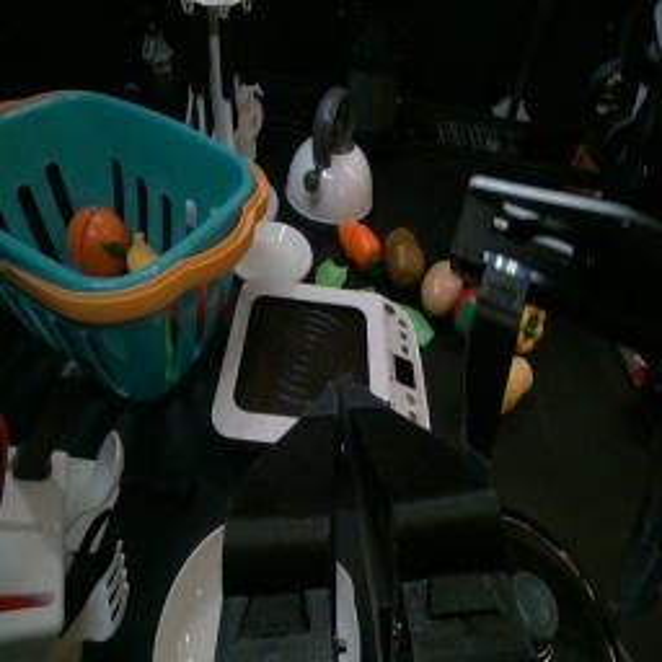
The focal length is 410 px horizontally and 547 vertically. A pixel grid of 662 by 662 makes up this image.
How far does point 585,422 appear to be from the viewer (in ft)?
1.20

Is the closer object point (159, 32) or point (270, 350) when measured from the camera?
point (270, 350)

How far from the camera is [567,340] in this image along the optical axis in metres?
0.43

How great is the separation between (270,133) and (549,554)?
599 millimetres

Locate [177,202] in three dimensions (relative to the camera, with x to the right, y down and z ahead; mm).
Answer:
(-152, -96, 395)

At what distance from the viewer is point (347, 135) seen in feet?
1.61

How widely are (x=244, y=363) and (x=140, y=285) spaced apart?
114mm

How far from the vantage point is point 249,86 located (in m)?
0.46

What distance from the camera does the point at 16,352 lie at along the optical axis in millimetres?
353

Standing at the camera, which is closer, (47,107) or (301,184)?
(47,107)

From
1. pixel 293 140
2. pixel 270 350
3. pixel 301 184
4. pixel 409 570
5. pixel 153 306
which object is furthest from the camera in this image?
pixel 293 140

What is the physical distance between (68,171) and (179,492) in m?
0.28

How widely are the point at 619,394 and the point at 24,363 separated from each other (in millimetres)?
547

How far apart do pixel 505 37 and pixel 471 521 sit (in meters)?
0.85

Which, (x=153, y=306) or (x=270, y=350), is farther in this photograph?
(x=270, y=350)

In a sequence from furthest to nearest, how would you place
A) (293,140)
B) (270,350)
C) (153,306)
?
(293,140)
(270,350)
(153,306)

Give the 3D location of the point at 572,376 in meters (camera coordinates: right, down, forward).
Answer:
(0.238, 0.031, 0.398)

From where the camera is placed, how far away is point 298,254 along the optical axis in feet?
1.48

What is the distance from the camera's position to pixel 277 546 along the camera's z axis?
2.75 inches

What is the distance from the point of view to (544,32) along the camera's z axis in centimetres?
72.2

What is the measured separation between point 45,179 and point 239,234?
238 millimetres

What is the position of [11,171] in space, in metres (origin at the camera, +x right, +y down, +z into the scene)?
(-0.285, -0.108, 0.356)

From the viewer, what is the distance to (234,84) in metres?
0.43
